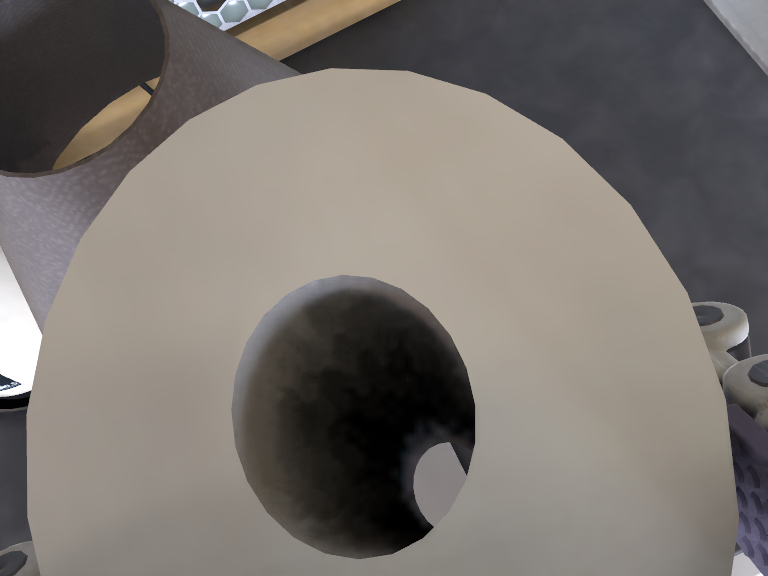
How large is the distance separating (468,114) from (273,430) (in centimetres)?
6.1

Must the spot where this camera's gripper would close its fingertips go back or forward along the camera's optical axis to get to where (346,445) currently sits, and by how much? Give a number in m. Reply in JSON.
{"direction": "forward", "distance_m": 0.028}

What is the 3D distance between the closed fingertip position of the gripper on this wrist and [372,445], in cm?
6.5

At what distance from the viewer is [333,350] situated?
13.6cm

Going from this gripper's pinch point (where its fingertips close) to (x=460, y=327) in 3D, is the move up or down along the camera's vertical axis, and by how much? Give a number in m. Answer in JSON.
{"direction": "up", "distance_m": 0.020}

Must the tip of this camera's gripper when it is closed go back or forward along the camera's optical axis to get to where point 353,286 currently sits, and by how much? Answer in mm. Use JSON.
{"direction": "back", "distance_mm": 38}

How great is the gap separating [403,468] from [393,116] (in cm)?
19.4

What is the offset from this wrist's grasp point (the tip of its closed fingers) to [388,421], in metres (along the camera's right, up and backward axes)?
(0.000, -0.015, -0.068)

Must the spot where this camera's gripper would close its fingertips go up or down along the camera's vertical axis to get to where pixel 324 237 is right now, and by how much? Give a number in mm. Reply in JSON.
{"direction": "up", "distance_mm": 34}

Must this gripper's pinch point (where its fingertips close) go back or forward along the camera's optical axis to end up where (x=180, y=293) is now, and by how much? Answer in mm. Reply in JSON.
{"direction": "back", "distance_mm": 40}

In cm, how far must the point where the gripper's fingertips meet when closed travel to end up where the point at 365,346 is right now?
1.5

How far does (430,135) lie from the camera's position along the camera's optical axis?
109 mm

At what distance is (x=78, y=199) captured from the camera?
0.278 m

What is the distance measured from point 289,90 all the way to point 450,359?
53 mm

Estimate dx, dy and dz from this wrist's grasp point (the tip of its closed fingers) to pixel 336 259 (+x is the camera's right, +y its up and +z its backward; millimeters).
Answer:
(-8, 30, 42)

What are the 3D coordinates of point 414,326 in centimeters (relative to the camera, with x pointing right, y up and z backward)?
(0.5, -0.7, -12.2)

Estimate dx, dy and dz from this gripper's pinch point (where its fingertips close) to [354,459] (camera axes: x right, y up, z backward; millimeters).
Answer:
(-9, -19, -38)

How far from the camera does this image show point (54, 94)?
0.399m

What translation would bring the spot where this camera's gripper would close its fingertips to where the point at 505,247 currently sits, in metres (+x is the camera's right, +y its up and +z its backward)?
(0.017, 0.032, 0.046)

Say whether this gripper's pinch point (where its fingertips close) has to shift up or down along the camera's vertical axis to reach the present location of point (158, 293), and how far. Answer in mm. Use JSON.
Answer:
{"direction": "up", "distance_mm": 25}
